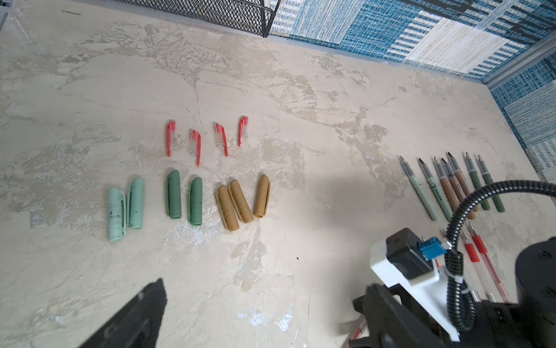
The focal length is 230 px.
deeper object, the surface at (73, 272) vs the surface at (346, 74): the surface at (346, 74)
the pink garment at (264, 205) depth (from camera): not in this picture
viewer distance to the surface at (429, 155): 51cm
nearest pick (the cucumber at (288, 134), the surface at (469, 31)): no cucumber in this image
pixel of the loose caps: (175, 195)
